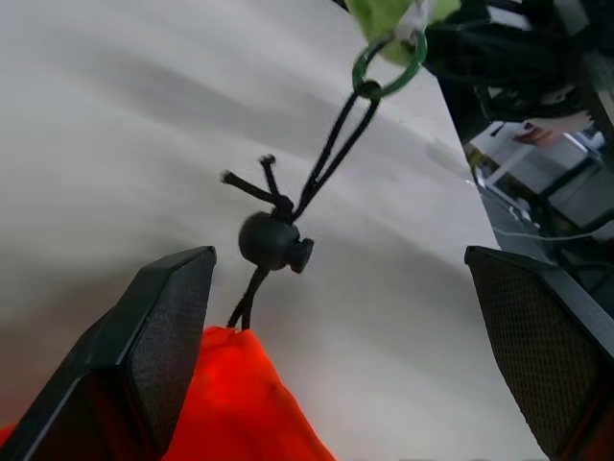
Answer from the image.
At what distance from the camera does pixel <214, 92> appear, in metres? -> 0.202 metres.
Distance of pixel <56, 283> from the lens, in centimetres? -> 10.0 centimetres.
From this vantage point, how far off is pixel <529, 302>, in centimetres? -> 7.6 centimetres.
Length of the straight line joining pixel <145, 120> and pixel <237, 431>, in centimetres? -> 12.7 centimetres.
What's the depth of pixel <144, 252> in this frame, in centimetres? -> 11.9 centimetres.
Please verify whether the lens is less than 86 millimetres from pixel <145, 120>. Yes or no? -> No.
